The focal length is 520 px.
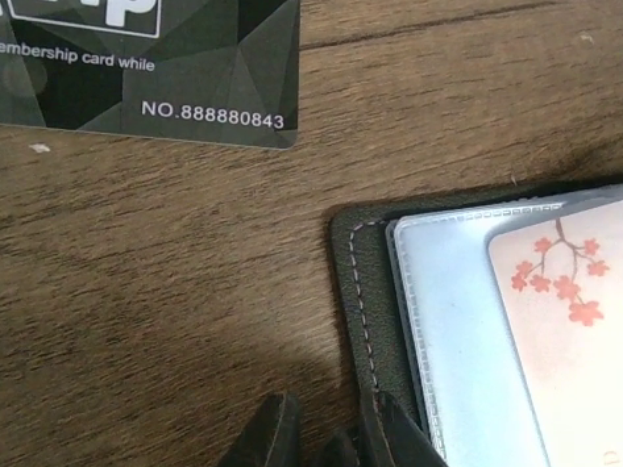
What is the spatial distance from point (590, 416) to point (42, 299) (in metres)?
0.11

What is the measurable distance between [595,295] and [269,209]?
0.227ft

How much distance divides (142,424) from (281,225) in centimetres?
4.4

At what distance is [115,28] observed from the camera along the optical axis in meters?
0.10

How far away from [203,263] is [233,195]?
0.57 inches

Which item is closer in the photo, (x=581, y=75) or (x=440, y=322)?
(x=440, y=322)

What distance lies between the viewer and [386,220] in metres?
0.11

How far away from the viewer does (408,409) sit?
10.1 cm

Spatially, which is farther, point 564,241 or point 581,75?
point 581,75

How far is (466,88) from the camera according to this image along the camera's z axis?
0.12 metres

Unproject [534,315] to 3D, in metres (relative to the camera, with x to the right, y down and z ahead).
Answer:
(0.045, 0.017, 0.103)

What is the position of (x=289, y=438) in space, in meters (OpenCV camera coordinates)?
(-0.003, 0.031, 0.079)

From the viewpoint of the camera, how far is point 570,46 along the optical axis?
0.416ft

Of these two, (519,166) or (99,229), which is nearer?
(99,229)

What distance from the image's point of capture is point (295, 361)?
100 millimetres

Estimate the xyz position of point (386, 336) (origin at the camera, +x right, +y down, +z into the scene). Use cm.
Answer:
(1.5, 2.0, 10.2)

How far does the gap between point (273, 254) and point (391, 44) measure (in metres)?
0.05

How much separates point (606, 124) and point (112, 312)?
0.12 meters

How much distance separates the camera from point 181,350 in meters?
0.10

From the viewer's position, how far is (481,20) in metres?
0.12

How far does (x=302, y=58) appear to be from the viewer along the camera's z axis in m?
0.11
